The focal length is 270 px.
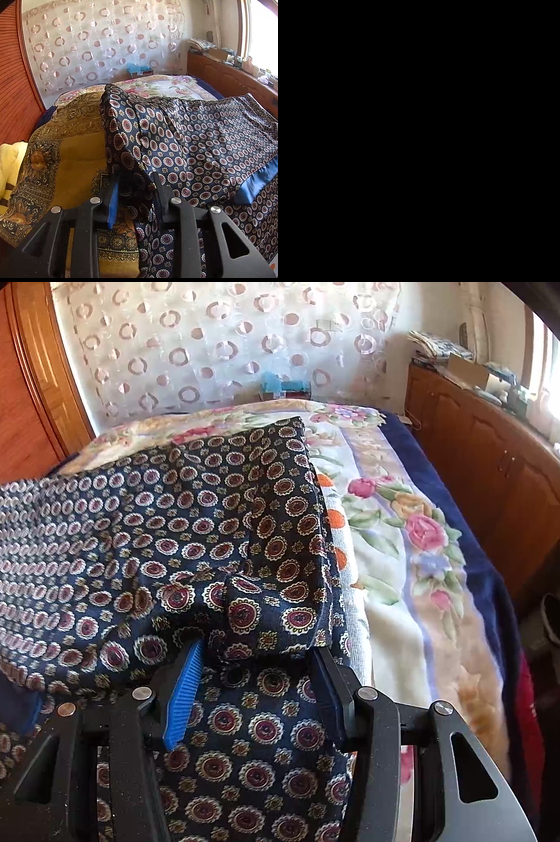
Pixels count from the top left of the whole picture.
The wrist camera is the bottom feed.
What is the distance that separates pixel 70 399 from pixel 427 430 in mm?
2489

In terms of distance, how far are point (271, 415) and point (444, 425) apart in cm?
97.6

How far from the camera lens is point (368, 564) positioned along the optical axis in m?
0.507

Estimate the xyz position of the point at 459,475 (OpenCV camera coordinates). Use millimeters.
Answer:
(923, -448, 1080)

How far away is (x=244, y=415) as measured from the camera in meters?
0.980

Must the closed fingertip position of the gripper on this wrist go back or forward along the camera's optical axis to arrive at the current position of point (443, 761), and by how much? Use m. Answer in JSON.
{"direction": "back", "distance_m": 0.082}

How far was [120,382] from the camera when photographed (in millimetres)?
1352

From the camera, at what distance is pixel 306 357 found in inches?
53.12

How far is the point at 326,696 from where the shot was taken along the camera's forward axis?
8.4 cm

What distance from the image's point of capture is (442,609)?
1.457ft

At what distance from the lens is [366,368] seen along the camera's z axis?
1.346 meters

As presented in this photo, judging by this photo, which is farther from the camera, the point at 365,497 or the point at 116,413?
the point at 116,413

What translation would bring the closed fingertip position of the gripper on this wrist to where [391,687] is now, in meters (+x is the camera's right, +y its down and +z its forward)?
(0.190, 0.150, 0.232)

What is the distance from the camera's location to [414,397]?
137.2 cm

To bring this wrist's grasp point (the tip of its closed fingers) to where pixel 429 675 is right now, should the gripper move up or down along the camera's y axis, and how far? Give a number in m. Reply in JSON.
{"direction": "down", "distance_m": 0.140}

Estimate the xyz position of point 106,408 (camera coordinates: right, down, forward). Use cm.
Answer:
(-130.5, -123.2, 148.9)

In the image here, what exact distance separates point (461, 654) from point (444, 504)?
1.431 feet

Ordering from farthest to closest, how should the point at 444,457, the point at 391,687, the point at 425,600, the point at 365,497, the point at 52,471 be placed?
the point at 444,457, the point at 52,471, the point at 365,497, the point at 425,600, the point at 391,687

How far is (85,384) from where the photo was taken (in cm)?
128.1

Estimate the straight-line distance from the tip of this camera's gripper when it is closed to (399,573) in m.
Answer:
0.448

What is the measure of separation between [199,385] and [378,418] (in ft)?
4.060

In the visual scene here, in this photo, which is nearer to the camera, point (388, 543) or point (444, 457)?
point (388, 543)

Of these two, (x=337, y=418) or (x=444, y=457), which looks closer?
(x=337, y=418)

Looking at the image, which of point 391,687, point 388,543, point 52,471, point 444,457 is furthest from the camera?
point 444,457

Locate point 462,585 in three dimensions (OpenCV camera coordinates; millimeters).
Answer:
(393, 45, 472)

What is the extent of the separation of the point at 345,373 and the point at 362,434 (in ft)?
3.097

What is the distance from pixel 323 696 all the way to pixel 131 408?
220.1cm
